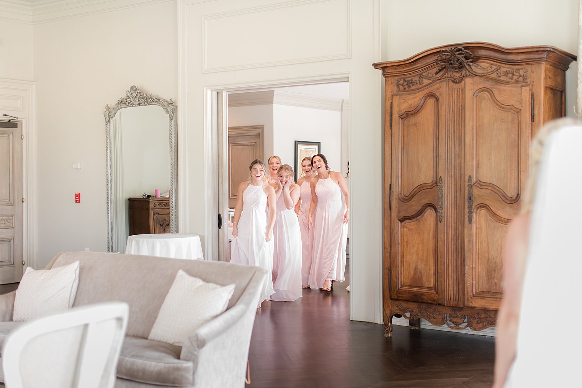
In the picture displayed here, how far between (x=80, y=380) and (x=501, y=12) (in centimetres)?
425

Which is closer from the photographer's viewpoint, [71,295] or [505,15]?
[71,295]

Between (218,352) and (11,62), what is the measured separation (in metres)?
5.76

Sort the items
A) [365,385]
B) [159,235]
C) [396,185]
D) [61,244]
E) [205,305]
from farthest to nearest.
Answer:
[61,244] > [159,235] > [396,185] > [365,385] > [205,305]

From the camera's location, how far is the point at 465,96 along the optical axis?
4.00 meters

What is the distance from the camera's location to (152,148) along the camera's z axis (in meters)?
5.98

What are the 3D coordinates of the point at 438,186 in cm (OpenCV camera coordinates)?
(118, -6, 415)

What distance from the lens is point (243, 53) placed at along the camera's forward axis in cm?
542

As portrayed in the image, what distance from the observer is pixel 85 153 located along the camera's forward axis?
6480mm

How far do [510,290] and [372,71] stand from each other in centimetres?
367

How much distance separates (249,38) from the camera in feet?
17.7

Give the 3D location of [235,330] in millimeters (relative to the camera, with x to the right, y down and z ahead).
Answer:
(-301, 743, 2811)

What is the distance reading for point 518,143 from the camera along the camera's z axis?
12.7 ft

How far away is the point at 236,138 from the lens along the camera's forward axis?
977 cm

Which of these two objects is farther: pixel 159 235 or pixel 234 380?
pixel 159 235

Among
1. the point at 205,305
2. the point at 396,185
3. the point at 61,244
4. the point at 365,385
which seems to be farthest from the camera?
the point at 61,244

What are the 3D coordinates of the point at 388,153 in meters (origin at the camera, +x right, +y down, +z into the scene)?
(0.82, -0.35, 4.38)

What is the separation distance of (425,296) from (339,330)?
2.80 ft

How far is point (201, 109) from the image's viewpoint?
5.63m

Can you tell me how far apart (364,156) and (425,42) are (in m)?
1.16

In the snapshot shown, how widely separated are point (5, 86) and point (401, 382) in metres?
6.10

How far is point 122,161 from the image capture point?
20.4 feet
